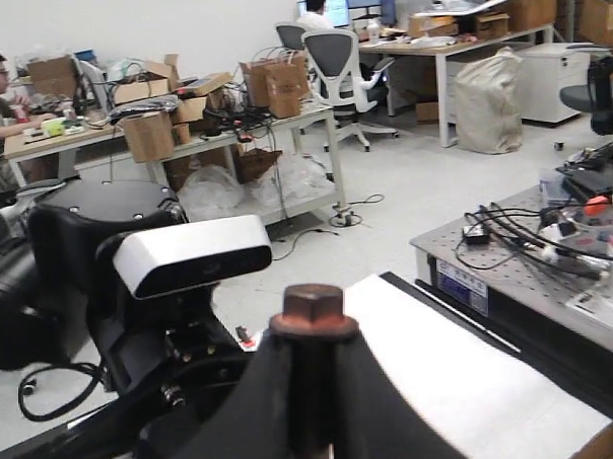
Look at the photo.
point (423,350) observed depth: 0.8 metres
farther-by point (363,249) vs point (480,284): 1.7 metres
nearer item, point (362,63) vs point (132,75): Point (132,75)
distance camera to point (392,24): 4.4 metres
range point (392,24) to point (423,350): 4.2 metres
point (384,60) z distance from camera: 3.9 metres
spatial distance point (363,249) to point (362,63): 2.2 metres
